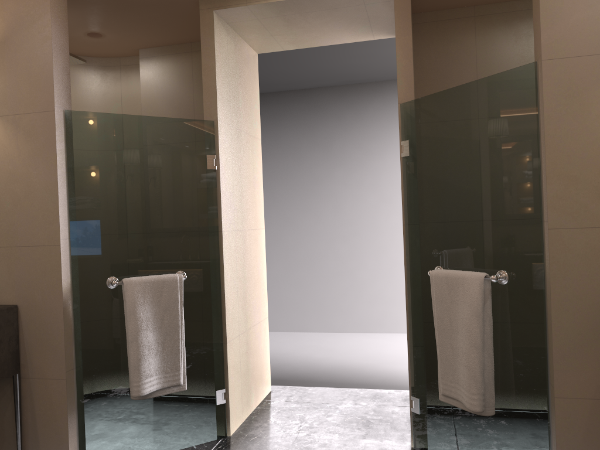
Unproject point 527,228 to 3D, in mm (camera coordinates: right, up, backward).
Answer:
(2213, -31, -5052)

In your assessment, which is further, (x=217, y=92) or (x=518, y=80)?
(x=518, y=80)

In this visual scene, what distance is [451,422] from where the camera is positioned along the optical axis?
511cm

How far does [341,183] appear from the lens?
5.56 meters

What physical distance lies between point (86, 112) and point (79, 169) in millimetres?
695

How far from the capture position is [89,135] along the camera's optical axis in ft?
19.5

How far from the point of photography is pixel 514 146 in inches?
207

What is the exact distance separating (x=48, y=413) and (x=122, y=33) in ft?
7.78

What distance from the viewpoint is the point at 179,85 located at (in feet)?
12.1

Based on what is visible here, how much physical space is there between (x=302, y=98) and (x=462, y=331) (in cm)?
391

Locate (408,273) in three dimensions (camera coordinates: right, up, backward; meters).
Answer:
(1.15, -0.52, -5.54)

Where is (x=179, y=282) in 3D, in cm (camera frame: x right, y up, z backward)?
(-63, -30, -273)

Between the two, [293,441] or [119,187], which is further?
[119,187]

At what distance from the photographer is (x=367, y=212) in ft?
18.0

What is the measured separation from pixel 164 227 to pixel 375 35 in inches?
141

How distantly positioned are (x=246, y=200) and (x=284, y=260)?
243cm

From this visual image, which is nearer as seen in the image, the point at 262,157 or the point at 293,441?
the point at 293,441

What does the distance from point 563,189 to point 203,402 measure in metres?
4.84

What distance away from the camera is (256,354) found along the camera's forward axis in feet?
11.3

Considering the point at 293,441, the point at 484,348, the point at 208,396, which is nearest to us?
the point at 484,348

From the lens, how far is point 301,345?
5.06 metres

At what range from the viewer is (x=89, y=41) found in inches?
140

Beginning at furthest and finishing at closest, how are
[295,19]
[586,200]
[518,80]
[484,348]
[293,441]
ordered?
[518,80] > [295,19] > [293,441] > [484,348] > [586,200]
